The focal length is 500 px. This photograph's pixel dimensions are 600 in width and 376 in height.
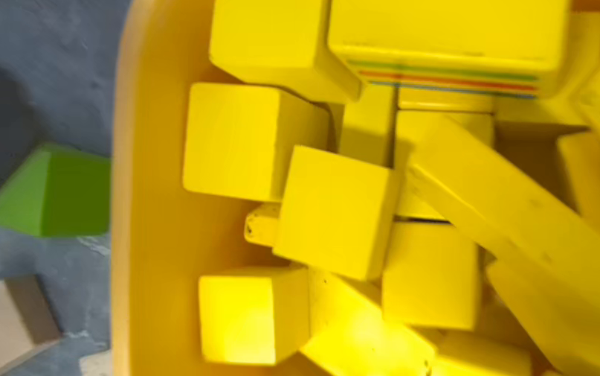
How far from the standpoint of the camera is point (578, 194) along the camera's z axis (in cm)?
12.3

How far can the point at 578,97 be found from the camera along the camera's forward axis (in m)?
0.119

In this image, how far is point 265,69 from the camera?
14.4 centimetres

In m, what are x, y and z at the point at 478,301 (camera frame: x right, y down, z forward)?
(0.055, 0.033, 0.146)

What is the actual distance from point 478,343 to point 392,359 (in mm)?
33

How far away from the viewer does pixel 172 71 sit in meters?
0.156

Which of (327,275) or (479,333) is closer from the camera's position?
(479,333)

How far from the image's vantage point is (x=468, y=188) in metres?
0.114

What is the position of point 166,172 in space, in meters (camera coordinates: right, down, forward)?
(-0.034, -0.003, 0.156)

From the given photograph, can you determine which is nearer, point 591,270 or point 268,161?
point 591,270

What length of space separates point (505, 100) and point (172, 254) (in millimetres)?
105

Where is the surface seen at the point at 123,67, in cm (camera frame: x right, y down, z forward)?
(-4.2, -2.8, 15.1)

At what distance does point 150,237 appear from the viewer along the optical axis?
0.152 meters

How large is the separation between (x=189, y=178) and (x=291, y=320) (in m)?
0.051

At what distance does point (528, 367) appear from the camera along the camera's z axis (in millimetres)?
140

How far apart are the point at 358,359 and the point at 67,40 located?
0.173m

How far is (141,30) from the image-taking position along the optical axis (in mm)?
149

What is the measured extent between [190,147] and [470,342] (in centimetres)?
10.1

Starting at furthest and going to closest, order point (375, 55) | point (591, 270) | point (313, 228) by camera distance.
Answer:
point (313, 228) > point (375, 55) > point (591, 270)

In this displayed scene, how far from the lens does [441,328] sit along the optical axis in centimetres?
16.3

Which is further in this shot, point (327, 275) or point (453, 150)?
point (327, 275)

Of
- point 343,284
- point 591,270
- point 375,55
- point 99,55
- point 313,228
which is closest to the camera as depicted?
point 591,270
